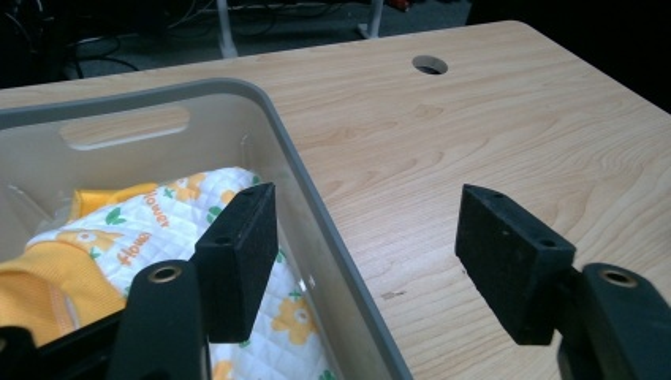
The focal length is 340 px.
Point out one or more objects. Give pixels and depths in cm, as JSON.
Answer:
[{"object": "grey plastic bin", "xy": [317, 206], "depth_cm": 18.7}]

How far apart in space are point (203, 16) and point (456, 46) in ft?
5.464

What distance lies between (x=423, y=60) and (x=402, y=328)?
14.30 inches

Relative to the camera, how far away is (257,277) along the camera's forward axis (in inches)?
3.21

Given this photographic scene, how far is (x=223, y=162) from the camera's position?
295 mm

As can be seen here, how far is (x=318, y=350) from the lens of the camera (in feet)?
0.668

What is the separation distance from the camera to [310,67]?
43.0 centimetres

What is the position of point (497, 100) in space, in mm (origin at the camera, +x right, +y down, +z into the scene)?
(203, -110, 422)

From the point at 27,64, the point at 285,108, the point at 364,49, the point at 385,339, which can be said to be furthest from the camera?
the point at 27,64

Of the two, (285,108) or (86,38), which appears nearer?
(285,108)

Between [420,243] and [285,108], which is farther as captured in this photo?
[285,108]

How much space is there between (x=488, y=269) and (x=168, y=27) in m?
1.940

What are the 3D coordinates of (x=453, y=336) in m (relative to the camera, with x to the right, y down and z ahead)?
(0.083, 0.102, 0.238)

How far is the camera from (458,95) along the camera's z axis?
0.421m

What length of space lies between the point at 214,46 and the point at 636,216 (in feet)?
5.520

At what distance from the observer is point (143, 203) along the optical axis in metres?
0.233

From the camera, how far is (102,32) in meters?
1.572

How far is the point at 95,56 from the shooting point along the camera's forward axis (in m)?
1.473
